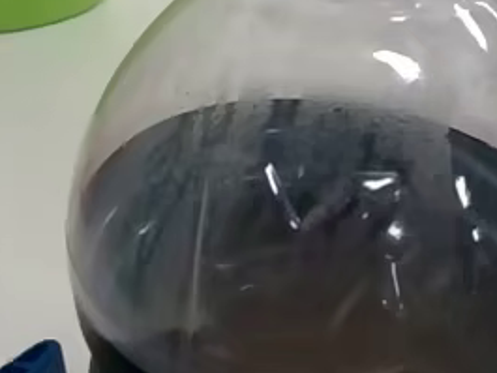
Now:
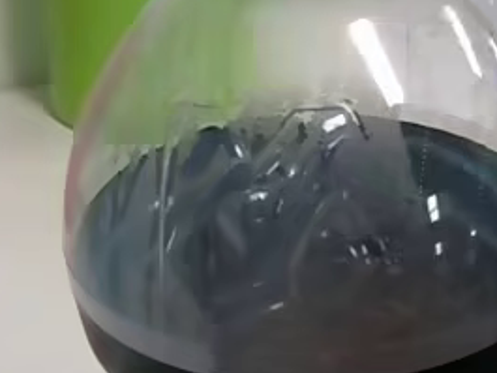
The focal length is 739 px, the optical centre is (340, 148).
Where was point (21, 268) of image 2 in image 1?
out of view
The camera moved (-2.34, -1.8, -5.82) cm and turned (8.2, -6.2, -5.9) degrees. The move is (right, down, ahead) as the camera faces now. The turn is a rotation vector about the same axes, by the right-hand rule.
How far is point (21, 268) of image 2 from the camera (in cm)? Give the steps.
Match in image 1: out of view, so can't triangulate
Estimated depth ≈ 36.1 cm
